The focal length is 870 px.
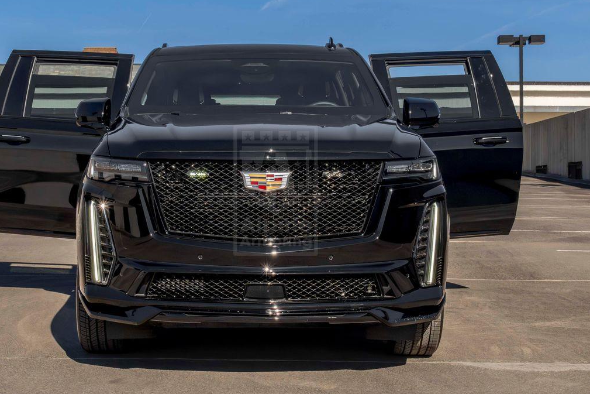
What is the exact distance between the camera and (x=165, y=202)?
179 inches

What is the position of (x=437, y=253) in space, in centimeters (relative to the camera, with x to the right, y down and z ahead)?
(76, 30, 469)

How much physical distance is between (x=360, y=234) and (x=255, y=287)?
2.01ft

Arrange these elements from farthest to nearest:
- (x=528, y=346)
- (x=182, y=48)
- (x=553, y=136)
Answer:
1. (x=553, y=136)
2. (x=182, y=48)
3. (x=528, y=346)

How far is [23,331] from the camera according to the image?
5.82 m

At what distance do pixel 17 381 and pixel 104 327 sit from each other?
2.06ft

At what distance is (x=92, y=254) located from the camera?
459 cm

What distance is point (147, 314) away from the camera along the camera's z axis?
4.49 meters

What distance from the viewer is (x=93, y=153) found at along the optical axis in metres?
4.80

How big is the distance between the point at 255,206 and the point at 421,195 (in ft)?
2.90

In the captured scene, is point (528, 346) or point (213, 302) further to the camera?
point (528, 346)

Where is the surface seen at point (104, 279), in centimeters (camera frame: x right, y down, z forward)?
(-100, 43, 457)

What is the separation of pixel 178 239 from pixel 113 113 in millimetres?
3015

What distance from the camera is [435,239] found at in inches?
184

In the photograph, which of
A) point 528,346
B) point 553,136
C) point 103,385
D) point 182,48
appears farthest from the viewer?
point 553,136

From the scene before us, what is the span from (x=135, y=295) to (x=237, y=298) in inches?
20.7

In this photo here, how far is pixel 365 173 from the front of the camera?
463cm

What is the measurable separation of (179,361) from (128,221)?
984 mm

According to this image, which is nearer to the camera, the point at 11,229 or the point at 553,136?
the point at 11,229

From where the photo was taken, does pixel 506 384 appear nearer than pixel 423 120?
Yes

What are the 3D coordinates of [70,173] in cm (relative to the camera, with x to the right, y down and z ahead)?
(-169, -18, 655)

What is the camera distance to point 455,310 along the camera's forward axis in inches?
270

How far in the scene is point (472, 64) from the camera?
7.29 metres
